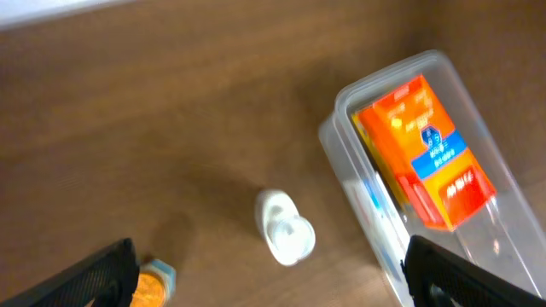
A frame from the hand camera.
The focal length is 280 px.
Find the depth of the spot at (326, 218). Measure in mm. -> 336 mm
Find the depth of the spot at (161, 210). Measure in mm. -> 316 mm
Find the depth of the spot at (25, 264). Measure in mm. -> 291 mm
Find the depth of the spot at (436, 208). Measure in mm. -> 268 mm
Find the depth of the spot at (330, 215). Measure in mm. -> 337 mm
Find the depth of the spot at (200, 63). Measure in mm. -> 349 mm
